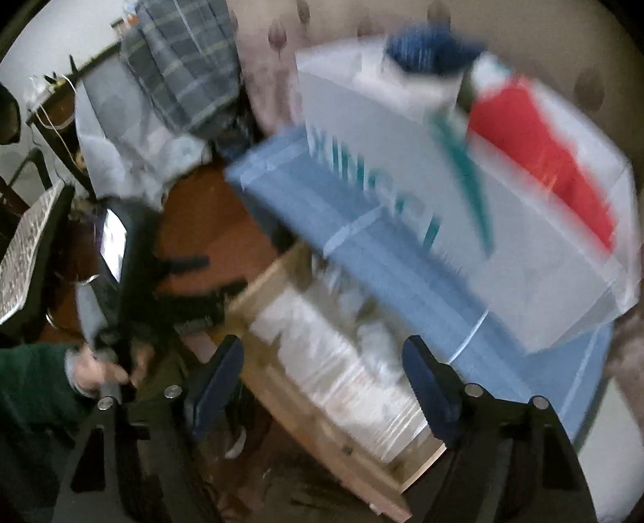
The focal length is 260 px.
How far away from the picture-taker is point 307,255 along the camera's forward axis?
0.420 metres

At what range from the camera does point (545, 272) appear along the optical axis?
0.100 meters

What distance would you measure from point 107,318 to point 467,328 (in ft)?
0.861

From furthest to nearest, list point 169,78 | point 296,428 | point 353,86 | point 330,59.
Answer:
point 169,78 > point 296,428 > point 330,59 > point 353,86

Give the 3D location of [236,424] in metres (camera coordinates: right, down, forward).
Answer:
(-0.178, 0.334, 0.430)

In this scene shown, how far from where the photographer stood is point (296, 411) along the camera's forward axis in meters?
0.264

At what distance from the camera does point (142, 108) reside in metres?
0.659

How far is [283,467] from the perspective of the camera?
1.574 feet

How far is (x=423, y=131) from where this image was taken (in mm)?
120

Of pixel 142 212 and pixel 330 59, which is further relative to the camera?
pixel 330 59

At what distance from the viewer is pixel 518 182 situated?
0.089 metres

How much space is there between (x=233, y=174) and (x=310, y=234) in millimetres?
126

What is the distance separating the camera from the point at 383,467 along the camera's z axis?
10.30 inches

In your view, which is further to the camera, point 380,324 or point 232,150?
point 232,150

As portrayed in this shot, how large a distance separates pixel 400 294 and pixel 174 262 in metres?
0.240

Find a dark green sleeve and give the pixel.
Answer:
(28, 380)

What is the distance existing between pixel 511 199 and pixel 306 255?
0.339 metres

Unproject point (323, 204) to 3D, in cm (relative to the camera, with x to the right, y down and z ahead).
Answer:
(0.1, -5.0, 22.0)
